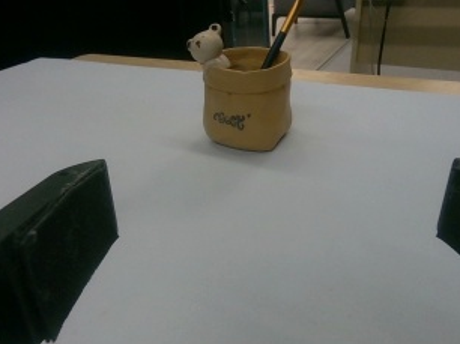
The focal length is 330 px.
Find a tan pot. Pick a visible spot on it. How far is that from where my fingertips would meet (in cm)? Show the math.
Where the fingertips would meet: pixel (279, 197), depth ≈ 11.2 cm
Tan pot: pixel (245, 105), depth ≈ 27.5 cm
Forward = object depth − fingertip depth = 27.5 − 11.2 = 16.3 cm
Right of the fingertips ≈ -1.5 cm
Down from the fingertips ≈ -6.8 cm
Distance = √(forward² + right² + down²) = √(16.3² + (-1.5)² + (-6.8)²) = 17.7 cm
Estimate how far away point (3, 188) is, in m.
0.292
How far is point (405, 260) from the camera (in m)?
0.187
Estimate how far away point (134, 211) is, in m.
0.250
